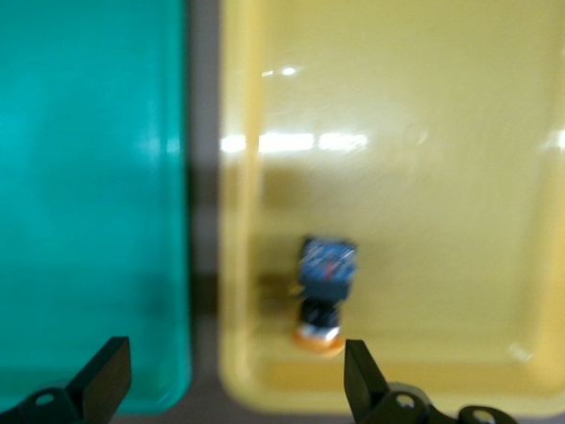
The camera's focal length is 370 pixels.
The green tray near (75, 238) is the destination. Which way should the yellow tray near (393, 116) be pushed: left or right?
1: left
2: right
1
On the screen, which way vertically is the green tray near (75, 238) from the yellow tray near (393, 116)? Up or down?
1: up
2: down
2
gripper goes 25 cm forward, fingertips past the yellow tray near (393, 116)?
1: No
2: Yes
2
